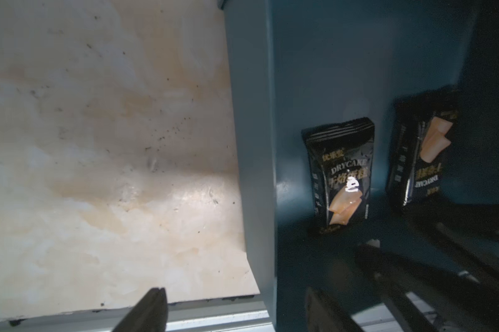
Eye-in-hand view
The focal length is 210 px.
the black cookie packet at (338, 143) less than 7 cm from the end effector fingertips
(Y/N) N.
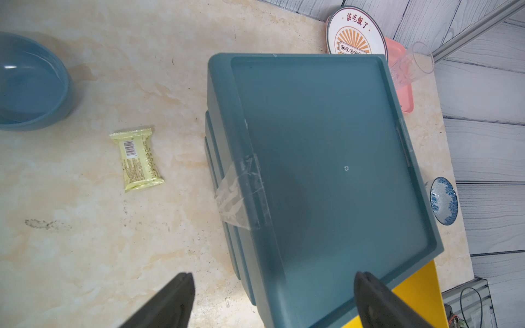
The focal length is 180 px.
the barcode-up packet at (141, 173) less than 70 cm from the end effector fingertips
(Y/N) Y.
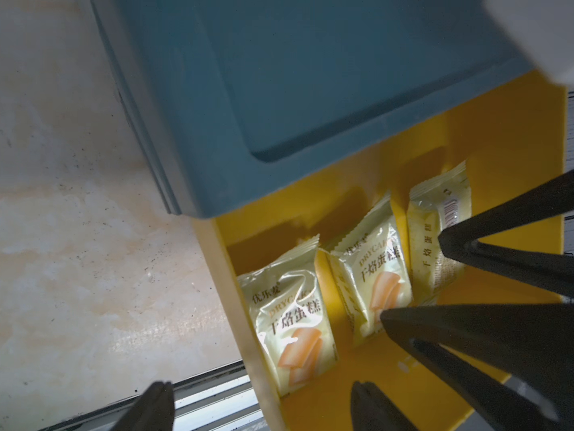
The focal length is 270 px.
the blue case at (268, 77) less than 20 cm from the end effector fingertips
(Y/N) Y.
